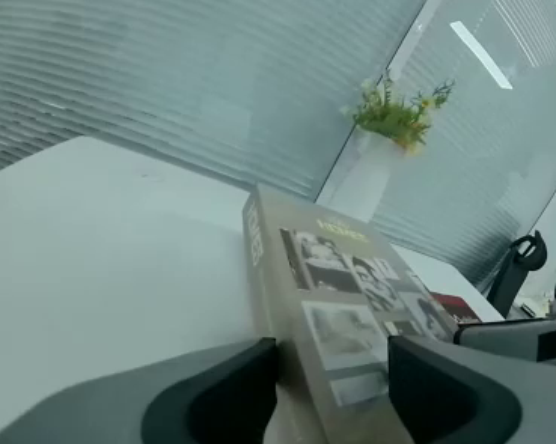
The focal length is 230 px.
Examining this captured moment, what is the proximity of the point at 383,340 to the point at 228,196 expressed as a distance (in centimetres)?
40.7

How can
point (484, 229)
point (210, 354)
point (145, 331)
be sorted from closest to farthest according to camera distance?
point (210, 354) → point (145, 331) → point (484, 229)

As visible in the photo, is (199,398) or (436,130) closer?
(199,398)

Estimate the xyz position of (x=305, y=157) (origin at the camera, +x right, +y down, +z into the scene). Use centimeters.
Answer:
(6.0, -15.2, 52.0)

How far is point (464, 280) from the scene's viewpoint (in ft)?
2.040

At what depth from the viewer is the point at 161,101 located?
443 mm

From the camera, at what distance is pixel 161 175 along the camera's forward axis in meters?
0.430

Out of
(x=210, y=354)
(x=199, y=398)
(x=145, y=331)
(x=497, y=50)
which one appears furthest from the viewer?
(x=497, y=50)

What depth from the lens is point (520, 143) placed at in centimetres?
51.1

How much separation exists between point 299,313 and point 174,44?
54.5 cm

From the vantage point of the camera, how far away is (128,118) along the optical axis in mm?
451

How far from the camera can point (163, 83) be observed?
16.83 inches

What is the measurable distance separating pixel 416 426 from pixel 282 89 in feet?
1.753

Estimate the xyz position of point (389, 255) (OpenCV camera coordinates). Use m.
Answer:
(0.089, 0.027, 0.166)

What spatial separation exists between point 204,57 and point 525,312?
1.810 meters

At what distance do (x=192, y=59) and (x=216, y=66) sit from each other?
5.2 centimetres

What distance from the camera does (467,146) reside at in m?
0.525

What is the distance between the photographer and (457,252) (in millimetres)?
729

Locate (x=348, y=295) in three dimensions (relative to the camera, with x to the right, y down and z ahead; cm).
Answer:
(3.8, 4.0, 11.5)

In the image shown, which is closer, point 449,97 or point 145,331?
point 145,331

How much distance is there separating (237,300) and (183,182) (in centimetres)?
27.9

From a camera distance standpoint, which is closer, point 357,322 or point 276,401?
point 276,401

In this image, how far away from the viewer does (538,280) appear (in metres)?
0.992
